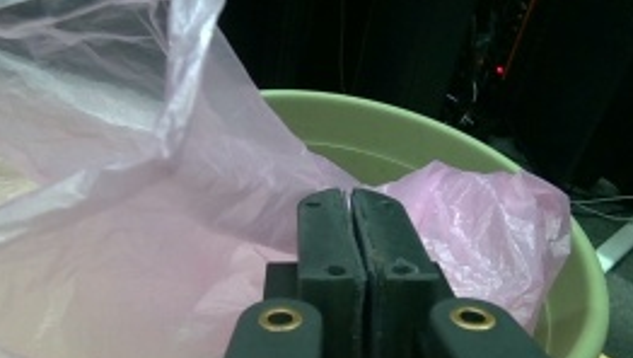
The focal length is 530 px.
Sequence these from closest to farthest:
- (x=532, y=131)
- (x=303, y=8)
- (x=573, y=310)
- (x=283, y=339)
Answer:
1. (x=283, y=339)
2. (x=573, y=310)
3. (x=303, y=8)
4. (x=532, y=131)

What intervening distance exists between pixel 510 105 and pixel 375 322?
2.17 metres

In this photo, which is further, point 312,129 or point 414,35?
point 414,35

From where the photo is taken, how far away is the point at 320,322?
7.1 centimetres

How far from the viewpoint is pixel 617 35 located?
59.02 inches

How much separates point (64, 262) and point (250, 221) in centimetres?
5.2

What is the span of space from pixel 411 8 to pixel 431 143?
1.29m

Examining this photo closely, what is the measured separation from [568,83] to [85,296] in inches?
72.13

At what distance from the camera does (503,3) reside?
1931mm

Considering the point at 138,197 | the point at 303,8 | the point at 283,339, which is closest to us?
the point at 283,339

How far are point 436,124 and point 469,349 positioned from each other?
0.26 meters

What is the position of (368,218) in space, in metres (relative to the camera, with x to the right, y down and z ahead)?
(0.010, 0.008, 0.104)

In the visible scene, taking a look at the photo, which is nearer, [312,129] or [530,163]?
[312,129]

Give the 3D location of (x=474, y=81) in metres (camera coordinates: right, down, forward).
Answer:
(0.582, -0.360, 1.964)

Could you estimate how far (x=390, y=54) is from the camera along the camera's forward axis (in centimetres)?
158.9

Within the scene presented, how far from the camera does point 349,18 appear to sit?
153.4 centimetres

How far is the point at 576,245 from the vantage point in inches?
9.42

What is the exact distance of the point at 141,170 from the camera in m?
0.14

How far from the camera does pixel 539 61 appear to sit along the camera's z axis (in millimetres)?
1912

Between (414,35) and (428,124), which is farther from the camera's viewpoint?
(414,35)

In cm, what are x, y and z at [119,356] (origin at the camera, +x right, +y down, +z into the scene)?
(-5.3, 4.7, 13.7)

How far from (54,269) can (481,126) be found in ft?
6.95

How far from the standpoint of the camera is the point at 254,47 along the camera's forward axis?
1.55 metres
